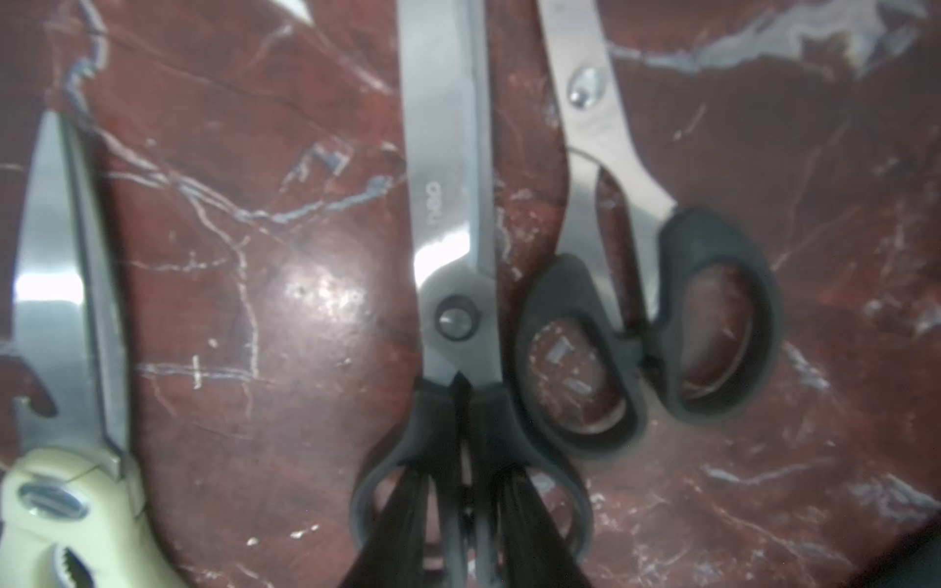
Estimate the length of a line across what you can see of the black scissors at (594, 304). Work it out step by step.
Real span ≈ 8.2 cm
Endpoints: (417, 288), (780, 322)
Apparent span = √((780 − 417)² + (322 − 288)²) = 365 px
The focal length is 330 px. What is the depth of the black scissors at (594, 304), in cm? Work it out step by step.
Distance = focal length × real span / apparent span = 330 × 8.2 / 365 = 7.4 cm
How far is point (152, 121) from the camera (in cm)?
6.2
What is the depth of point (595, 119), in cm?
6.1
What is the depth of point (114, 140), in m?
0.063
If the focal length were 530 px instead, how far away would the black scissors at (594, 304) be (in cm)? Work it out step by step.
Distance = focal length × real span / apparent span = 530 × 8.2 / 365 = 11.9 cm
